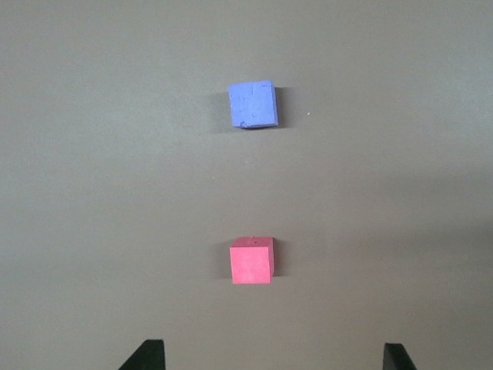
- Reading the photo row by row from the top, which of the red-pink cube at (251, 252) or the purple-blue cube at (251, 99) would you reach first?
= the purple-blue cube
- Picture a shutter sliding down over the image from the top. Which gets covered first: the red-pink cube at (251, 252) or the purple-blue cube at (251, 99)?
= the purple-blue cube
